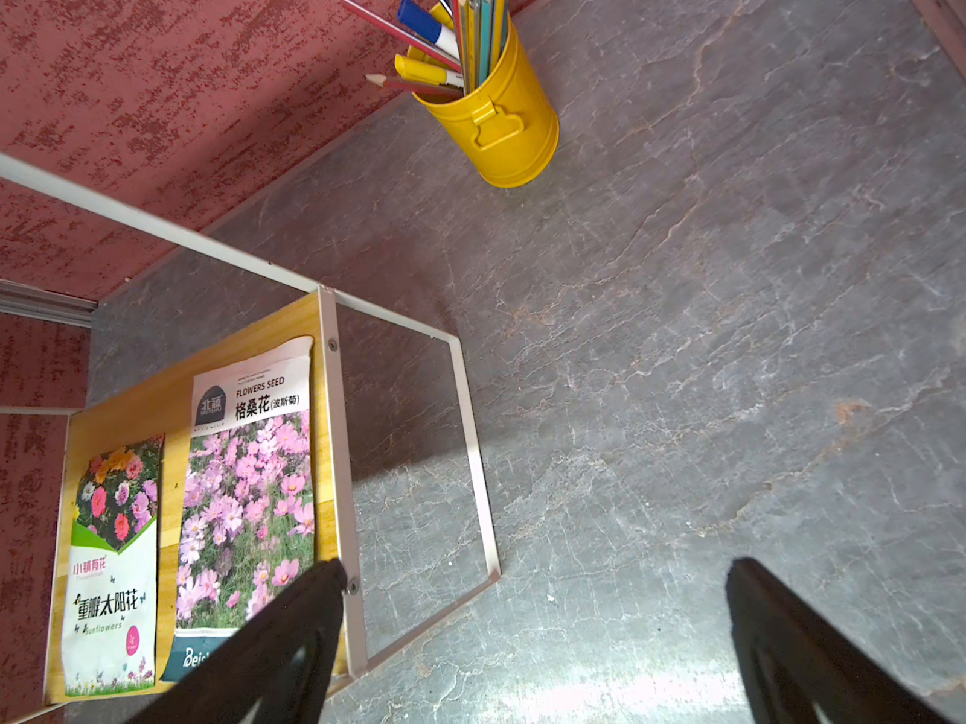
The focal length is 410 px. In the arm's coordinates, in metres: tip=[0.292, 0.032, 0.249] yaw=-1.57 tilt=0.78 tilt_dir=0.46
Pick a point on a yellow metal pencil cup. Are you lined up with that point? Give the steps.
Yellow metal pencil cup: pixel (500, 122)
Where the gripper would land if lowered vertically: (656, 496)
Gap right in the picture ~ -0.093 m
Gap up in the picture ~ 0.267 m
Picture right, in the arm's axes = (cos(yaw), sin(yaw)) = (cos(-1.57), sin(-1.57)) = (0.001, -1.000)
Picture up, in the arm's axes = (-sin(yaw), cos(yaw)) = (1.000, 0.001)
Move = gap right * picture right + gap up * picture up = -0.093 * (0.001, -1.000) + 0.267 * (1.000, 0.001) = (0.267, 0.093) m
Goal = tip + move = (0.292, 0.032) + (0.267, 0.093) = (0.559, 0.125) m
Length of the move = sqrt(0.267**2 + 0.093**2) = 0.283 m
Lined up (within 0.02 m)? 0.283 >= 0.02, so no
